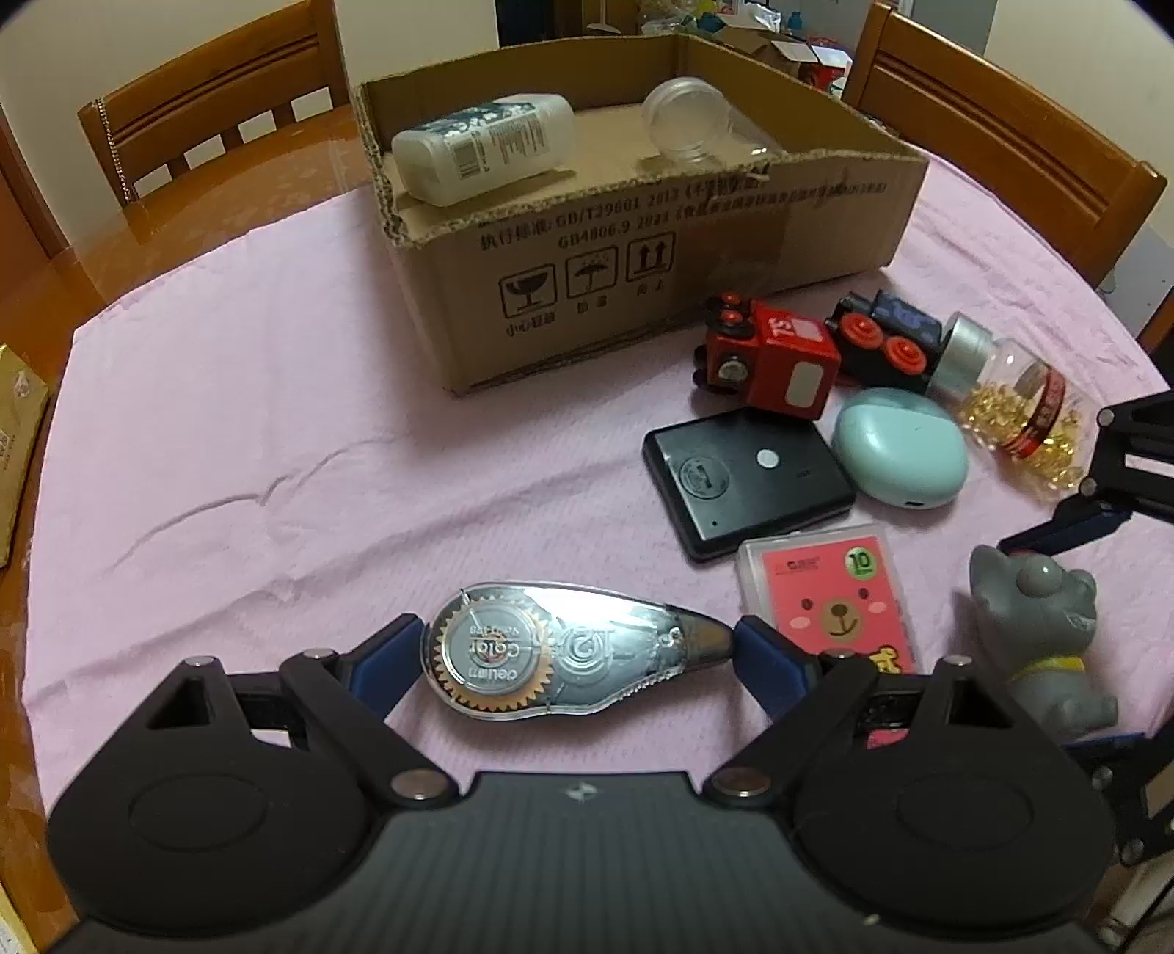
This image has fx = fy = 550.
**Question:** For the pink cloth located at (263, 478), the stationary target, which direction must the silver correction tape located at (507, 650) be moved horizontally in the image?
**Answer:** left

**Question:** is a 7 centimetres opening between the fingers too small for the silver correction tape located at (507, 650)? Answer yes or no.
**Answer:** No.

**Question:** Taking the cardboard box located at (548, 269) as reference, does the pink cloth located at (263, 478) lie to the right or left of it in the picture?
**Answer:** left

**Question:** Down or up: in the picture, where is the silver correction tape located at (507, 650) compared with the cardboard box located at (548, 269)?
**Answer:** down

